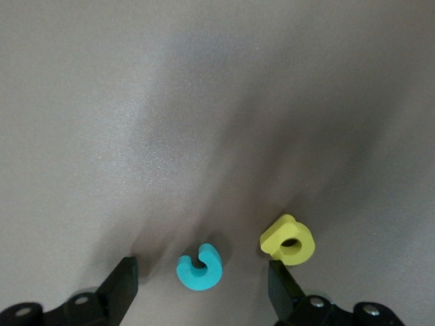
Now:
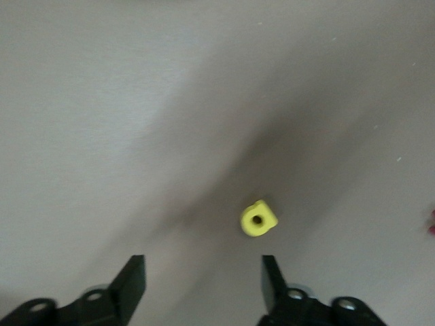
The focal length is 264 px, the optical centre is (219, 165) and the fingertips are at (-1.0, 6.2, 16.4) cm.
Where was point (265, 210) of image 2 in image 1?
[298, 231]
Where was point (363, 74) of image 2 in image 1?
out of view
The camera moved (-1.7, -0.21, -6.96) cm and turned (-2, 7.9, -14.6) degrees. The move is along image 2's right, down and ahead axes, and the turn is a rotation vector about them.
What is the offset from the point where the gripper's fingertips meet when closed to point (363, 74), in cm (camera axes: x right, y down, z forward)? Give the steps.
Same point in image 1: out of view, so can't triangulate
Depth by eye ≈ 20.6 cm
Right of the camera ≈ 11.4 cm
Down from the camera ≈ -7.2 cm
Offset = (right, down, depth) - fingertips = (11.4, -7.2, 20.6) - (-1.0, 6.2, 16.4) = (12.4, -13.4, 4.2) cm
Between the fingers? no
